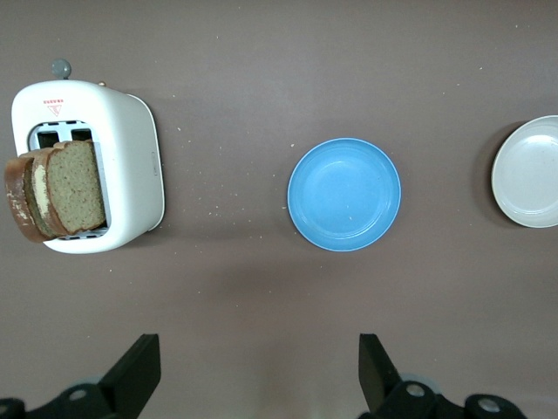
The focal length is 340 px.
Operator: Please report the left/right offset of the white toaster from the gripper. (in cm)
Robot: 27 left
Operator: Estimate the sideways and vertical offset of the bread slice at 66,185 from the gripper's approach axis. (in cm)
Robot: 24 left, 7 up
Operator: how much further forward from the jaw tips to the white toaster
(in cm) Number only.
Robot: 26
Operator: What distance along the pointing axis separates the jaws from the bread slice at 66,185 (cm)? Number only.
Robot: 23
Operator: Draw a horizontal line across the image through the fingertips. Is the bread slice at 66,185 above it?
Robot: yes
